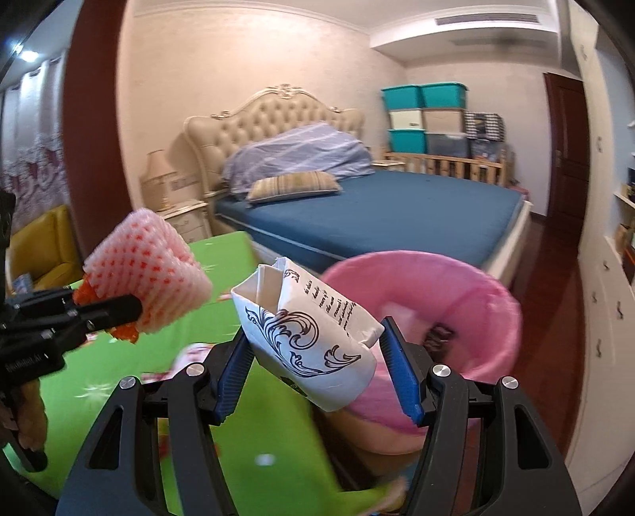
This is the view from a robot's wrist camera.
the depth at the point at (x=202, y=215)? [cm] Just the number. 168.5
How do the blue bed at (x=378, y=210) and the pink-lined trash bin at (x=468, y=317) compare, which is closer to the camera? pink-lined trash bin
For this image, determine the depth of the point at (x=499, y=328). [cm] Just the number. 20.3
what depth is the crushed white paper cup at (x=306, y=325) at
[cm] Just the number. 8.2
Can you tell how far the point at (x=310, y=100) is from the camera? [cm] Just the number. 218.8
Please tell me whether the point at (x=393, y=199) or the point at (x=273, y=104) is farther from the camera. point at (x=273, y=104)
I want to know how far the point at (x=265, y=67) is from the camera. [cm] Just the number. 187.3
How much distance lies between the crushed white paper cup at (x=306, y=325) and the pink-lined trash bin at (x=468, y=317), point to point? [cm] Just the number. 30.0
